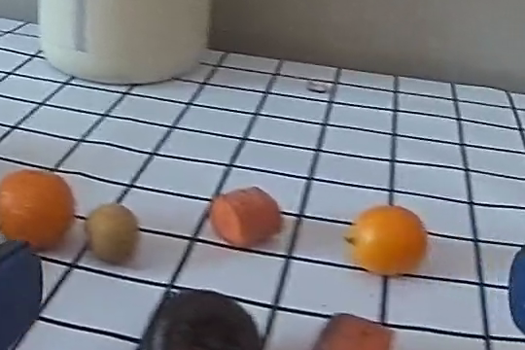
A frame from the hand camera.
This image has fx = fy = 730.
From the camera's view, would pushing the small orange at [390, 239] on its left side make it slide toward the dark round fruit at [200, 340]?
no
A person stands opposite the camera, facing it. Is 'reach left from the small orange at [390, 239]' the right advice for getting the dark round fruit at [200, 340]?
no
